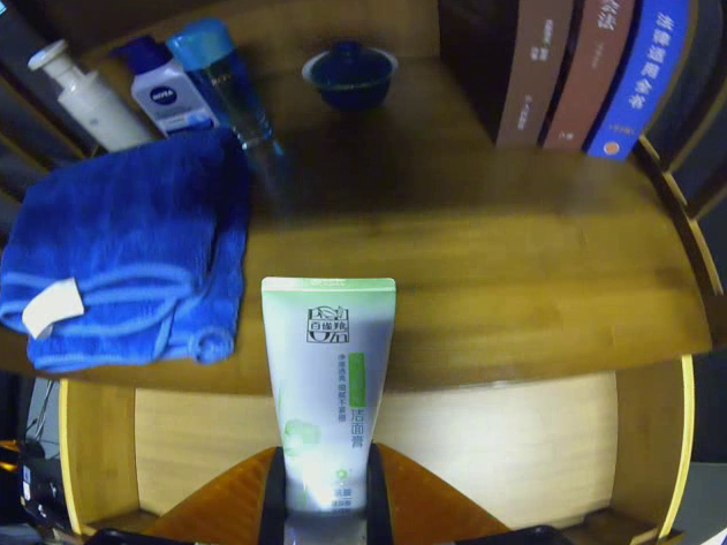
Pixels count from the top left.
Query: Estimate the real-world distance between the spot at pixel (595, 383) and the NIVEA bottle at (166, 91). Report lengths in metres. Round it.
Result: about 0.49 m
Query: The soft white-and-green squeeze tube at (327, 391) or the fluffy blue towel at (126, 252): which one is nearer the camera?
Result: the soft white-and-green squeeze tube
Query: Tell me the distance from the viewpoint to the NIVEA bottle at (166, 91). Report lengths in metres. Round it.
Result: about 0.27 m
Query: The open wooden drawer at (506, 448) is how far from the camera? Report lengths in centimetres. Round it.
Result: about 28 cm
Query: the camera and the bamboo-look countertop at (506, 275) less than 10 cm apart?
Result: no
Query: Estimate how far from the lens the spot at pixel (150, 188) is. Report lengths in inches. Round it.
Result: about 9 in
